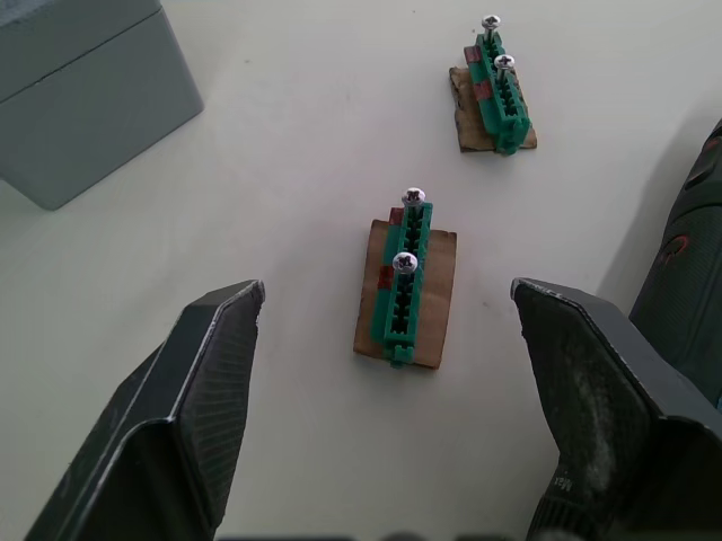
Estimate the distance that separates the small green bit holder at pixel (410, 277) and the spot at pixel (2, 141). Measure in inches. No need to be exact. Roughly 5 in.
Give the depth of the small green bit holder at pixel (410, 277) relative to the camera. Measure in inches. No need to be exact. About 5 in.
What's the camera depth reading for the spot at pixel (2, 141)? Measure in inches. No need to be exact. The depth is 5 in.
